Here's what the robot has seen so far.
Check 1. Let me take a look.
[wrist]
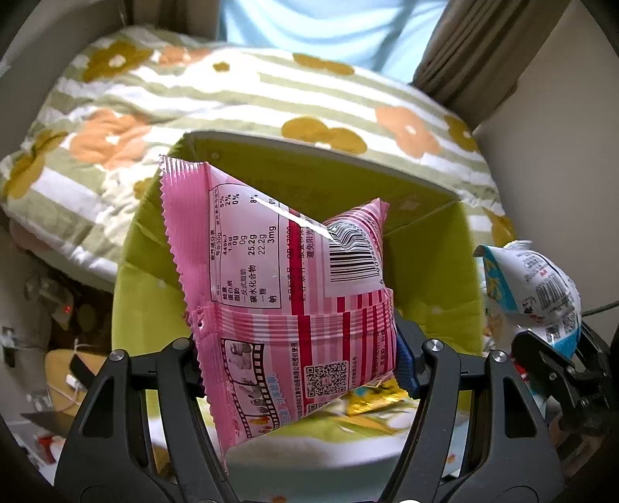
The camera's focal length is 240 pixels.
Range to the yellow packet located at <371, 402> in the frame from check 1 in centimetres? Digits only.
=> 20.0
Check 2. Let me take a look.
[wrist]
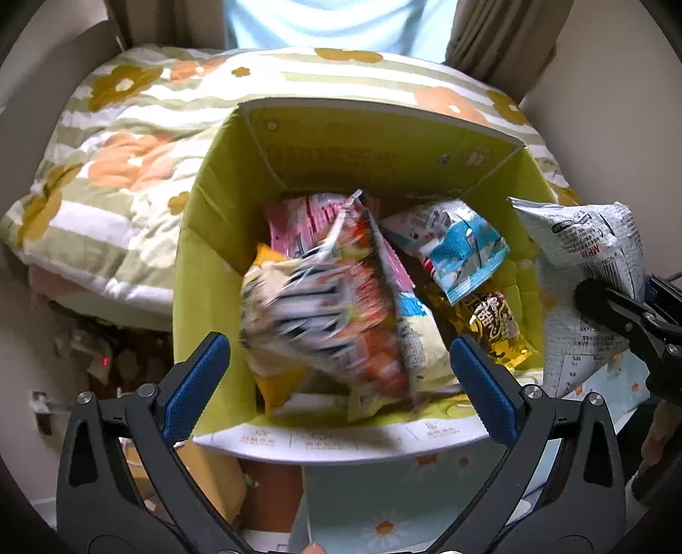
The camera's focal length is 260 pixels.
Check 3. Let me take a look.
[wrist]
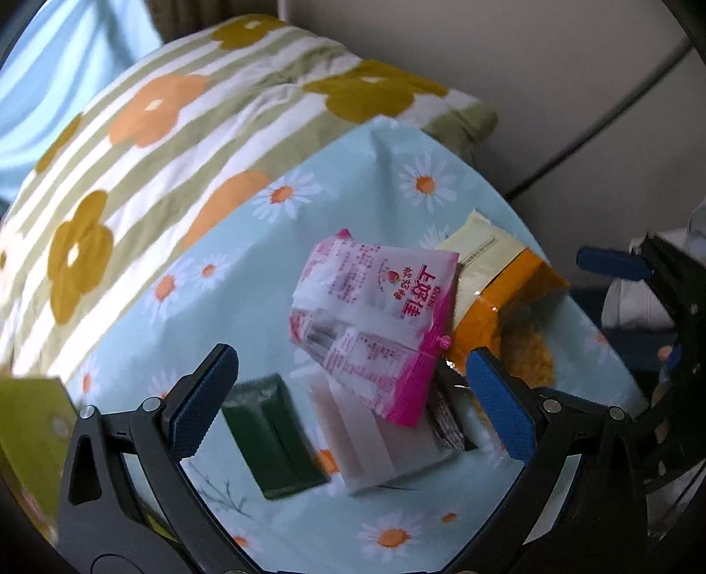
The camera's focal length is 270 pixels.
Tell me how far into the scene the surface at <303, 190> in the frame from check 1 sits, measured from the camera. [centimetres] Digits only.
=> 24.6
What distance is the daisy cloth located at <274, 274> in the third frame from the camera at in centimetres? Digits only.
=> 19.6
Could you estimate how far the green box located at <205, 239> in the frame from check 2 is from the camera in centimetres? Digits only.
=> 16.0
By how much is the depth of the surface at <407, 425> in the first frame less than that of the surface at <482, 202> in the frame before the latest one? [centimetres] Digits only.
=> 12.0
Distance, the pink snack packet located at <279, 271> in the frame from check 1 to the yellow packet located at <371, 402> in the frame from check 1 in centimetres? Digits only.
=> 21.9
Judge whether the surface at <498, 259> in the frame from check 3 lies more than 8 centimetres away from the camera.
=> Yes.
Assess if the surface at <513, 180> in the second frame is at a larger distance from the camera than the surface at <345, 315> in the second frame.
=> Yes.
